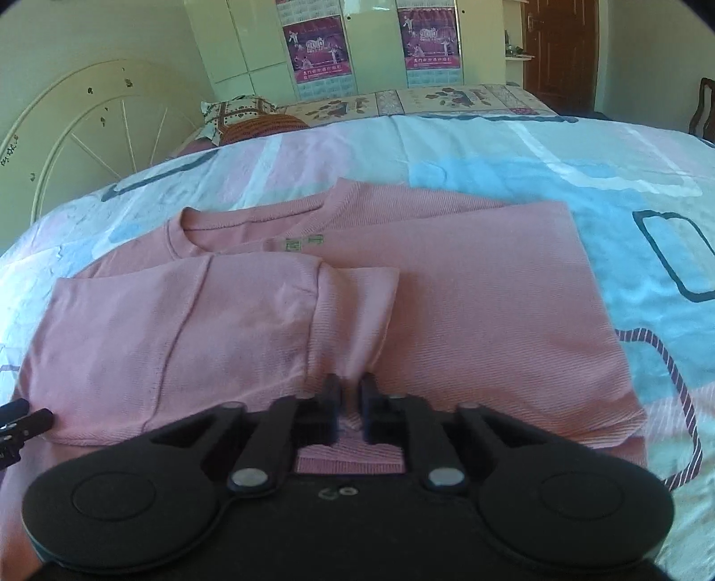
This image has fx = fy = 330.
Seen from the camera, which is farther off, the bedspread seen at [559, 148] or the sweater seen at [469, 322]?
The bedspread.

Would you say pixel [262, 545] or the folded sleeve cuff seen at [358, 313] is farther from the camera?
The folded sleeve cuff seen at [358, 313].

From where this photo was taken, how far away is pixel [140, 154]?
120.3 cm.

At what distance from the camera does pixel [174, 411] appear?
17.4 cm.

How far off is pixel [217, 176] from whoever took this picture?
38.4 cm.

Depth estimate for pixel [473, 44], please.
165.3 cm.

